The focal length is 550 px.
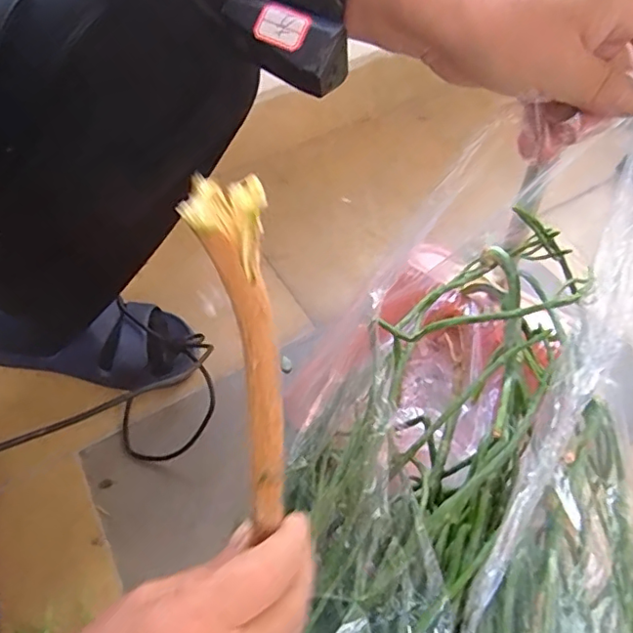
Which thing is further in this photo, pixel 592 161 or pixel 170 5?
pixel 592 161

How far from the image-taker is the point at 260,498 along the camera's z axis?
0.807 feet

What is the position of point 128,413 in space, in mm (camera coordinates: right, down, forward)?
(-209, 108, 616)

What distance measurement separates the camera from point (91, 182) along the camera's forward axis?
15.12 inches

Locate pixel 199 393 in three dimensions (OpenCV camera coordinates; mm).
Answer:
(-131, 86, 623)

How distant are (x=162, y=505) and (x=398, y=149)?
2.043ft

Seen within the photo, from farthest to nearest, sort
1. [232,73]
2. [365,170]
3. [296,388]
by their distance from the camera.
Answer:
[365,170] > [296,388] > [232,73]

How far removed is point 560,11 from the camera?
256 millimetres

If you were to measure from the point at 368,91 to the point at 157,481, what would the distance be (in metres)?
0.70

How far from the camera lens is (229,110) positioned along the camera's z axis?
1.262ft

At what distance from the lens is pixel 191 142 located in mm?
392

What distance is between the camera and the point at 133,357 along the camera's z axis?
61.1 centimetres

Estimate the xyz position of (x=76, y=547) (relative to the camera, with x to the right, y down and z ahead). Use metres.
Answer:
(-0.231, 0.222, 0.531)

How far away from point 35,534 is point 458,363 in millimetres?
449

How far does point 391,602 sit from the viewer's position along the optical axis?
378 mm

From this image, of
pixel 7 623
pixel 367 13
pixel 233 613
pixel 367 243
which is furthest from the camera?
pixel 367 243

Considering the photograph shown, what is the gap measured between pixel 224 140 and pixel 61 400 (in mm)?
380

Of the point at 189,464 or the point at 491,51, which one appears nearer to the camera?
the point at 491,51

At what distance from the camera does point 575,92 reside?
278mm

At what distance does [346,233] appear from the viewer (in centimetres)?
79.2

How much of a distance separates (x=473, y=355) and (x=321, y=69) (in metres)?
0.34

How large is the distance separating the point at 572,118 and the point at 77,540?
1.792 feet

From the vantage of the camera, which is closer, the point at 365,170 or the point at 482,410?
the point at 482,410
